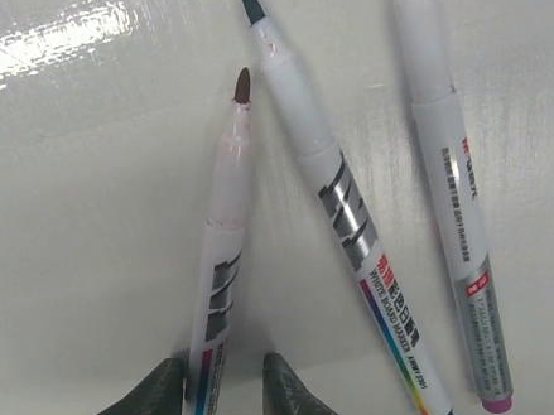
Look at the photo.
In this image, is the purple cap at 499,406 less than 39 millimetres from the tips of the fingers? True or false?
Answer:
false
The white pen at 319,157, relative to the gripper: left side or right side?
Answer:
right
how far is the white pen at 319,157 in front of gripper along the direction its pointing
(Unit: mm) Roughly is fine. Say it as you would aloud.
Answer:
eighteen millimetres
